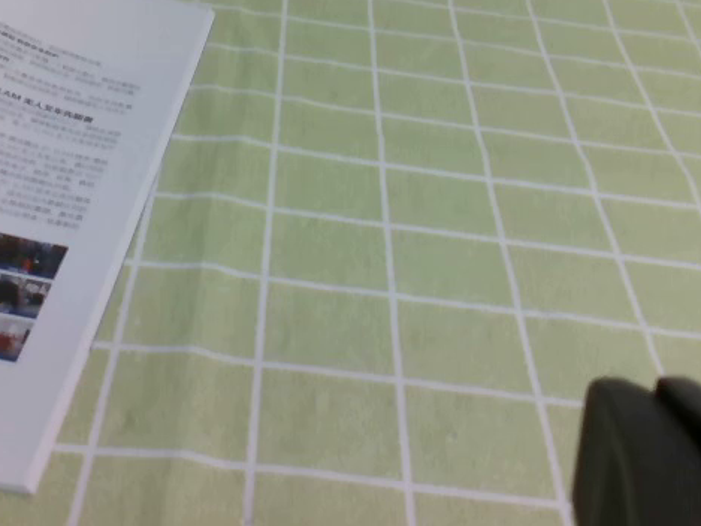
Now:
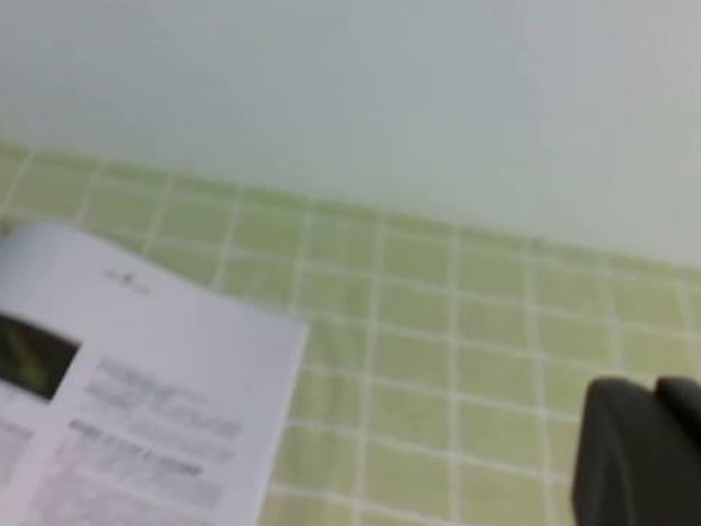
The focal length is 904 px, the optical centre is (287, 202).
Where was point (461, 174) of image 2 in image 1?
out of view
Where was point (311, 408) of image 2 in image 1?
[219, 74]
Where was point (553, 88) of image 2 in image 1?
out of view
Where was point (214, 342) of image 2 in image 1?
[106, 20]
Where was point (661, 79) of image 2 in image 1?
out of view
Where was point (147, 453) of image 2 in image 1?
[29, 100]
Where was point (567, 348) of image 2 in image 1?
[491, 39]
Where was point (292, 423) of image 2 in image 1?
[198, 84]
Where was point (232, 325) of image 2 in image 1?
[126, 8]
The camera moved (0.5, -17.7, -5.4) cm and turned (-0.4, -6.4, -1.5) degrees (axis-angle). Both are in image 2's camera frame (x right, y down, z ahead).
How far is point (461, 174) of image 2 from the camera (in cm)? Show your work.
In image 1: out of view, so can't triangulate
Estimated depth ≈ 58.6 cm
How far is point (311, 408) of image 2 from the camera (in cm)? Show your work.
In image 1: (219, 74)
Lens distortion: small
Without the rotation = (219, 74) rotated by (0.4, 6.4, 1.5) degrees = (324, 67)
Disparity in y = 67 - 408 = -341 px
Pixels from centre = 67 - 202 = -135 px
Depth = (focal length × move down - pixels from centre × move ahead) / disparity = (904 × (-17.7) - (-135) × (-5.4)) / (-341) = (-16000.8 - 729) / (-341) = -16729.8 / (-341) = 49.1 cm
